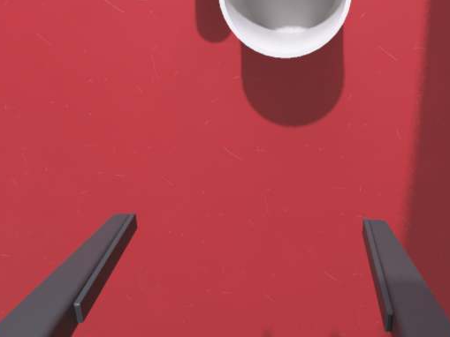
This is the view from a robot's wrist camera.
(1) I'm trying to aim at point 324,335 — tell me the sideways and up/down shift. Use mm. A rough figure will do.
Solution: Right 45 mm; down 333 mm
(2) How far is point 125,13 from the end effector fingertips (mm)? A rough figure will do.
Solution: 331 mm
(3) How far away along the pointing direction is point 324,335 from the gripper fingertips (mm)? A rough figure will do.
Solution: 297 mm
